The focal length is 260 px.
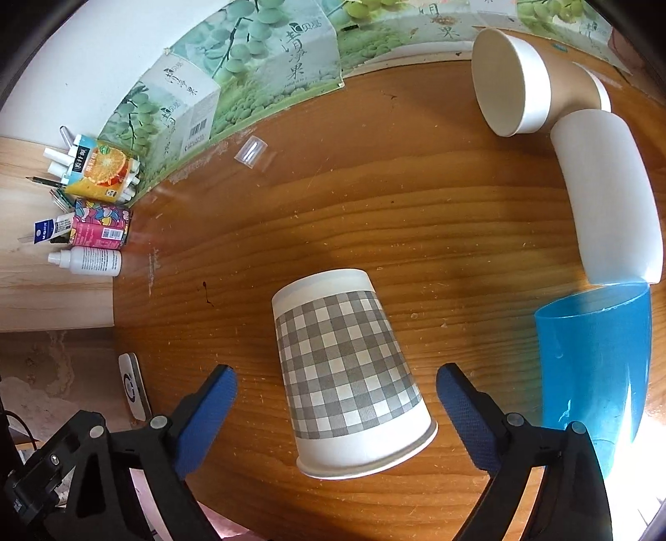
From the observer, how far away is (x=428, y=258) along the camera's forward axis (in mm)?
139

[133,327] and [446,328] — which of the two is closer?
[446,328]

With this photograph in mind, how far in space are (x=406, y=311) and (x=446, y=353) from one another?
0.033m

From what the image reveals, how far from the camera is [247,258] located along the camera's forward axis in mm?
186

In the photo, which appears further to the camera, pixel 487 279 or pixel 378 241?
pixel 378 241

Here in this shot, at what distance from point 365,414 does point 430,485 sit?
111 millimetres

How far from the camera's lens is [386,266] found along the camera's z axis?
0.148 metres

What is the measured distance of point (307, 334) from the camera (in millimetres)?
103

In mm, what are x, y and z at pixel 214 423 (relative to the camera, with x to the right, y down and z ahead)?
(-49, 52, 86)

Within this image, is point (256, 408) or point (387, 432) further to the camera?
point (256, 408)

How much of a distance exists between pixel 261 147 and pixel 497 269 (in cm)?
19.4

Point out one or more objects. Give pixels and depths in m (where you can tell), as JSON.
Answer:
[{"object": "small clear cap", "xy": [250, 152]}, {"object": "brown cup", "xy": [525, 83]}, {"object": "blue cup", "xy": [595, 358]}, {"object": "white cup", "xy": [608, 196]}, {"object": "grey checked paper cup", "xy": [348, 371], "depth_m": 0.095}, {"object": "wooden table", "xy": [375, 208], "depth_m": 0.151}]

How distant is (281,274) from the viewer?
174 mm

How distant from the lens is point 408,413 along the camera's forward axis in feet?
0.304

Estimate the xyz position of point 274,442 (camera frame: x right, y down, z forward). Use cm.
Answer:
(-5.0, 11.9, 17.7)

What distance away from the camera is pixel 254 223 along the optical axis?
0.606 ft

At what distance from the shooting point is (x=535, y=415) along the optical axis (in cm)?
11.0
